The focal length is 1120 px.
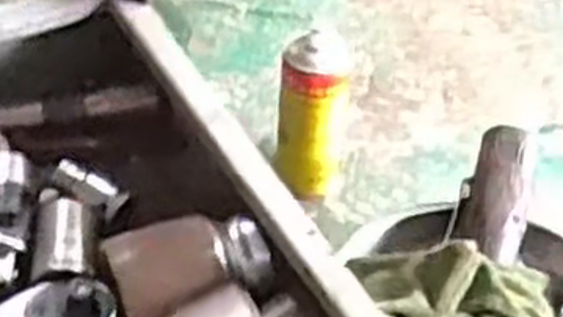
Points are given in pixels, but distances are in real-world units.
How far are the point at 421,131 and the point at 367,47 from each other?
139 mm

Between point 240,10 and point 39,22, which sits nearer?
point 39,22

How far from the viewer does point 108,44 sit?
56.6 cm

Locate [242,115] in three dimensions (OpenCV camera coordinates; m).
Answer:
(-0.041, -0.045, 1.177)

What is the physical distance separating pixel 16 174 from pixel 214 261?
116 millimetres

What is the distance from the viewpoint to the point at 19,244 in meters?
0.468

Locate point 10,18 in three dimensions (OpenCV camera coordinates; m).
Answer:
(-0.123, -0.063, 0.515)

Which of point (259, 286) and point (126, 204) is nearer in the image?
point (259, 286)

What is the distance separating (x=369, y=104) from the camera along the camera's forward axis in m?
1.195

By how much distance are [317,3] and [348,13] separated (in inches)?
1.50

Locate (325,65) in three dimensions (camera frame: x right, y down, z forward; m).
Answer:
(0.039, -0.082, 0.995)

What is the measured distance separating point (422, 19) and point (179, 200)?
0.836m

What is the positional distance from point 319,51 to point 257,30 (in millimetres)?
293

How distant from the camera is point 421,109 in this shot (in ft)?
3.945

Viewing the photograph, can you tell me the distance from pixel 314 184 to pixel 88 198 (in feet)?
1.919

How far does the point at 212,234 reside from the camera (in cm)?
43.7

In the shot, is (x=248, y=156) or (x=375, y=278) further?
(x=375, y=278)

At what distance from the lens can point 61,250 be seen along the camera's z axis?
0.466 metres

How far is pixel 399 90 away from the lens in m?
1.220

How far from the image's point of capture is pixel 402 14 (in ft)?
4.344

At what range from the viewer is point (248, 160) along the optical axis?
45.4 centimetres

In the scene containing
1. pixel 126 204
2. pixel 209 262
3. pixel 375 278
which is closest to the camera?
pixel 209 262

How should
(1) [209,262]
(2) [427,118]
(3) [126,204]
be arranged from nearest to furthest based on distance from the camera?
1. (1) [209,262]
2. (3) [126,204]
3. (2) [427,118]
